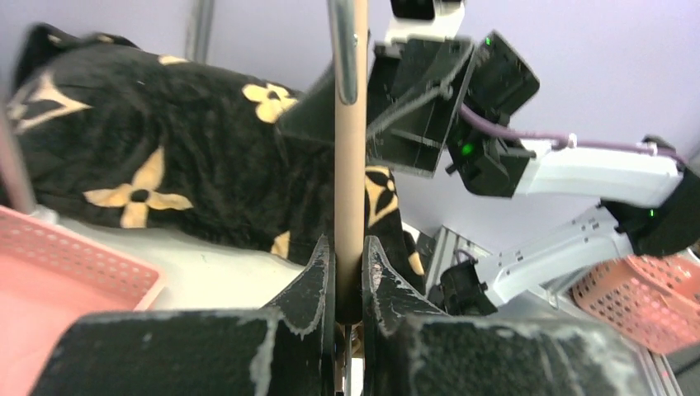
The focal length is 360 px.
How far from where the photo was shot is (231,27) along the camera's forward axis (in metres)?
0.825

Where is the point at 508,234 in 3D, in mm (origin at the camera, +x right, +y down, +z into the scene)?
(363, 85, 846)

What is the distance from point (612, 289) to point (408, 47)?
0.765 m

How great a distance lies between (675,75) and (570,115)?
0.163 metres

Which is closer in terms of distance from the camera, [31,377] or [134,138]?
[31,377]

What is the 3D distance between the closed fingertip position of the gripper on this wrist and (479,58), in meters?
0.249

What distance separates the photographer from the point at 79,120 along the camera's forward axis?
454 mm

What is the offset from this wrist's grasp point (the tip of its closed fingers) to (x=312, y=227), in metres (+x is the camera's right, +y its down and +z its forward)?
(-0.070, 0.028, 0.445)

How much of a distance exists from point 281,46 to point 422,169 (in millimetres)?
678

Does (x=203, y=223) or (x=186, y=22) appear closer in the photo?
(x=203, y=223)

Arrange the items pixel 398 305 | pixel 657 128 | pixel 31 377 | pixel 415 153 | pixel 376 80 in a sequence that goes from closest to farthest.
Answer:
pixel 398 305 → pixel 415 153 → pixel 376 80 → pixel 31 377 → pixel 657 128

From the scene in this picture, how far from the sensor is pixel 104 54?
53.1 cm

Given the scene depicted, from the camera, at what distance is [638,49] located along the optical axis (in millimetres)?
607

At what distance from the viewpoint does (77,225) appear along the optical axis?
0.511m

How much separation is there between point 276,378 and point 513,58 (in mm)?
343

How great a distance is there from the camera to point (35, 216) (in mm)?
471

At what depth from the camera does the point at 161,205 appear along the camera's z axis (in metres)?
0.520

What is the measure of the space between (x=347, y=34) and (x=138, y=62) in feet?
1.875

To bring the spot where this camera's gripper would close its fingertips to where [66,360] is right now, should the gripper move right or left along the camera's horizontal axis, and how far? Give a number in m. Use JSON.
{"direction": "left", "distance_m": 0.025}

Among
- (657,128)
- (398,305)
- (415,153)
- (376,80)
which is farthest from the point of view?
(657,128)

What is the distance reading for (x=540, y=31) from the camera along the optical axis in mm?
636

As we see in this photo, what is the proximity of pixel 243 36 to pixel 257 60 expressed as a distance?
6.0 centimetres

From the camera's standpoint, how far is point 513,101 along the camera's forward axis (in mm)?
339

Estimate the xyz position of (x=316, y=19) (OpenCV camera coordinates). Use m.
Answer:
(-0.084, -0.384, 0.758)

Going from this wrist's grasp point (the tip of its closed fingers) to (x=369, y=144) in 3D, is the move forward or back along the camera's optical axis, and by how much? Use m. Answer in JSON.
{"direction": "forward", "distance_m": 0.073}

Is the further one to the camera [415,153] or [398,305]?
[415,153]

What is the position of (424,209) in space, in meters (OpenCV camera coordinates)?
(0.170, 0.027, 0.882)
